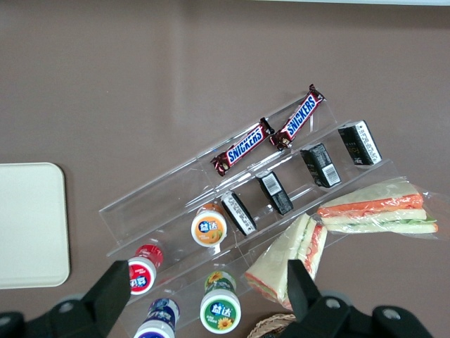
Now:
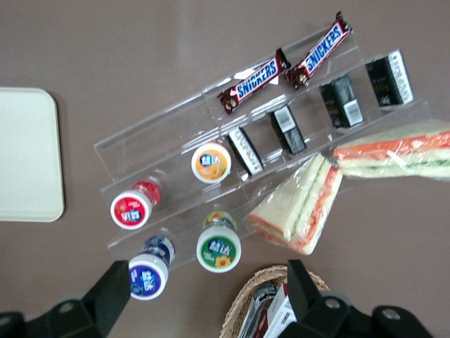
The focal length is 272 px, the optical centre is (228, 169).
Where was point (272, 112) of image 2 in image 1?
[260, 178]
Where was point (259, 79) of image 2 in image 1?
[246, 144]
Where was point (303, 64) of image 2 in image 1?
[285, 129]
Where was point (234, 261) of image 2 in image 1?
[235, 321]
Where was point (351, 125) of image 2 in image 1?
[331, 185]
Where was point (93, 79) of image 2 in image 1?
[97, 151]
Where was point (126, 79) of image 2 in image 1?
[128, 148]
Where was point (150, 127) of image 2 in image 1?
[150, 191]
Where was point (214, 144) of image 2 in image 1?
[211, 211]
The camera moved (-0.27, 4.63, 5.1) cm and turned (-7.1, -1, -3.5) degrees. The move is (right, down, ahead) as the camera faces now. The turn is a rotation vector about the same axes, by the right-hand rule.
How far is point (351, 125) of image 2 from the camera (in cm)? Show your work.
In image 1: (331, 185)
Lens distortion: small
Corrected for the turn = (331, 185) rotated by (7.1, 1, 3.5) degrees = (336, 158)
Disparity in y = 158 - 125 = 33 px
Pixels from centre = 158 - 169 = -11 px
Depth = (focal length * move down - pixels from centre * move ahead) / disparity = (272 * 4.63 - (-11) * 5.1) / 33 = (1259.36 - (-56.1)) / 33 = 1315.46 / 33 = 39.9 cm
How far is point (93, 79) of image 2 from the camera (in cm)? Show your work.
In image 1: (97, 151)
Lens distortion: small
Corrected for the turn = (97, 151) rotated by (7.1, 1, 3.5) degrees = (103, 109)
Disparity in y = 109 - 79 = 30 px
Pixels from centre = 109 - 169 = -60 px
Depth = (focal length * move down - pixels from centre * move ahead) / disparity = (272 * 4.63 - (-60) * 5.1) / 30 = (1259.36 - (-306)) / 30 = 1565.36 / 30 = 52.2 cm
